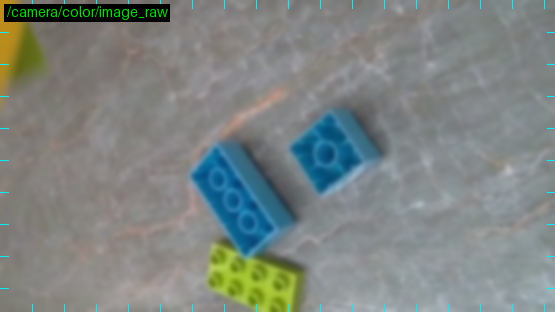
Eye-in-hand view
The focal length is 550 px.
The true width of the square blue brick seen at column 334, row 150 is 3.7 cm.
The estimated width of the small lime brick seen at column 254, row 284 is 3.3 cm.
